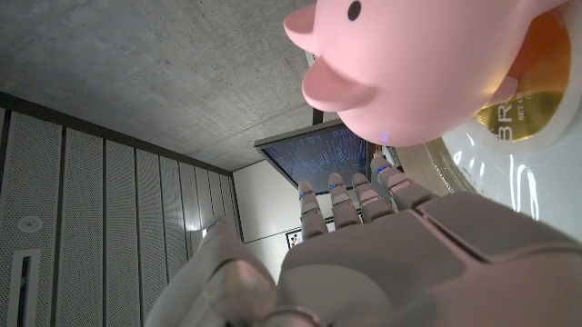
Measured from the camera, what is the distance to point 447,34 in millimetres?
88

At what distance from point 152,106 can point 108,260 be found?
3.084 feet

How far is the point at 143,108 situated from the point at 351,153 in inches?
55.59

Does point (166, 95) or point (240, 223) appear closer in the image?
point (166, 95)

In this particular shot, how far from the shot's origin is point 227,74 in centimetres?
125.4

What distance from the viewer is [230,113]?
5.360ft

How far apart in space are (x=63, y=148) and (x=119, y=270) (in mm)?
757

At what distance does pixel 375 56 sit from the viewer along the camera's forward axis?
10.0 centimetres

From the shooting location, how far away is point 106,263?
4.063 feet

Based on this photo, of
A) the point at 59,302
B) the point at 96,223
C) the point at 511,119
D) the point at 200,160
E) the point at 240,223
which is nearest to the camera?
the point at 511,119

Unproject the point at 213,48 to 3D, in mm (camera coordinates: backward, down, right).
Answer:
(-1071, -611, -418)

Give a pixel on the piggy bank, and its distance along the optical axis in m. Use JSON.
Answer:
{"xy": [409, 64], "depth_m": 0.097}

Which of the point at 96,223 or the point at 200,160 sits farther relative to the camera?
the point at 200,160

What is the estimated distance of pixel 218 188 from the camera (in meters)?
2.408

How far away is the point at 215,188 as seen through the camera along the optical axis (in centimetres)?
236.6

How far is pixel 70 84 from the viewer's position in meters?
1.077

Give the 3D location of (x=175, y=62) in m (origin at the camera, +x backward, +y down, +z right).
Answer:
(-1.097, -0.558, -0.637)

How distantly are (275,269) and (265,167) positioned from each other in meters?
1.137
